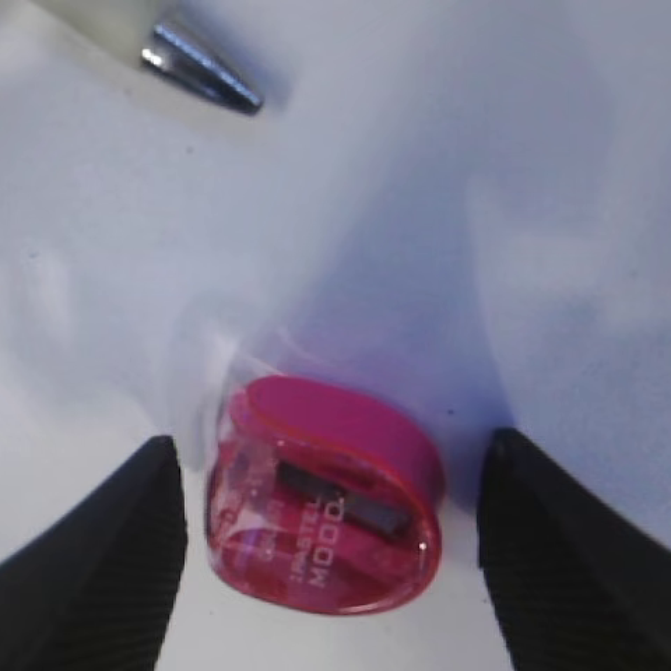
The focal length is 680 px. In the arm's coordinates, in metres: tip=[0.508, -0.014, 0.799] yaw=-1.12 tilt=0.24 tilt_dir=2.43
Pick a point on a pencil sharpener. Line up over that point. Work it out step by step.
Pencil sharpener: at (327, 481)
Spot straight below the gripper: (328, 453)
Error right in the picture ≈ 0.003 m
Error up in the picture ≈ 0.004 m
Picture right, in the arm's axes = (cos(yaw), sin(yaw)) = (cos(-1.12), sin(-1.12)) = (0.436, -0.900)
Picture up, in the arm's axes = (-sin(yaw), cos(yaw)) = (0.900, 0.436)
Move = error right * picture right + error up * picture up = 0.003 * (0.436, -0.900) + 0.004 * (0.900, 0.436) = (0.005, -0.001) m
New position = tip + move = (0.508, -0.014) + (0.005, -0.001) = (0.513, -0.015) m
Distance to move = sqrt(0.005^2 + (-0.001)^2) = 0.005 m
Lined up before moving (within 0.02 m)? 0.005 < 0.02, so yes
